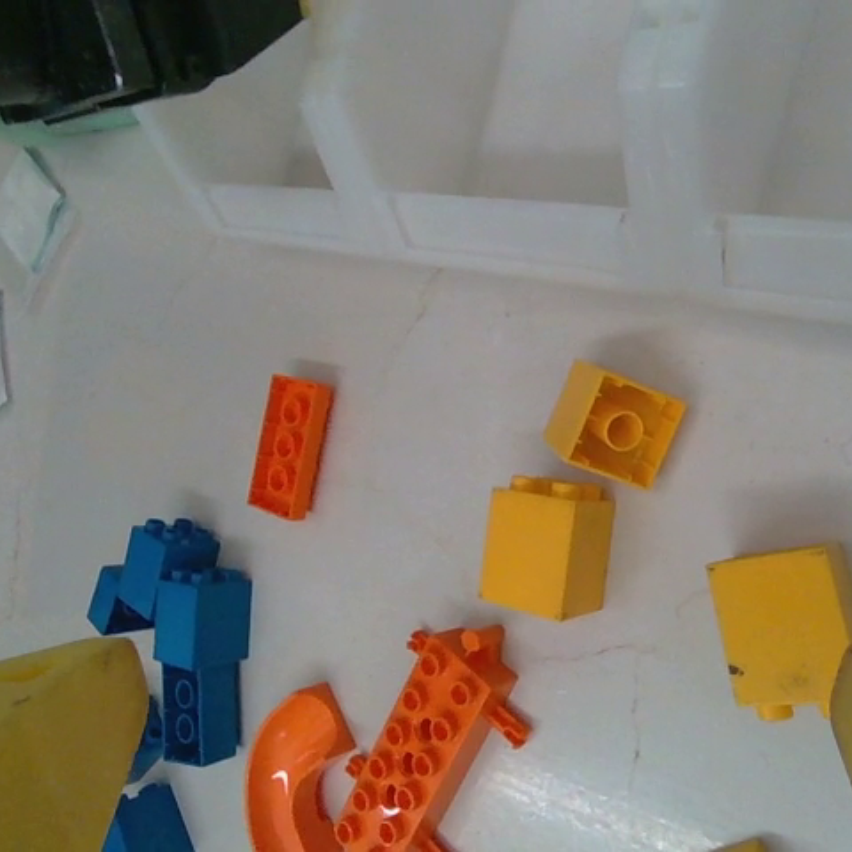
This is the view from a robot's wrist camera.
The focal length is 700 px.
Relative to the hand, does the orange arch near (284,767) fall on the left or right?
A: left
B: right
A

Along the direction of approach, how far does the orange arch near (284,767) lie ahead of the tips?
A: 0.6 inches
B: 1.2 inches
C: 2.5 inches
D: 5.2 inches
D

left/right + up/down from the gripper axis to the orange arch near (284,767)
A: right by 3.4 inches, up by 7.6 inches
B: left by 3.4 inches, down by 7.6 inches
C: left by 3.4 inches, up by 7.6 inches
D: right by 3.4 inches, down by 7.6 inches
B

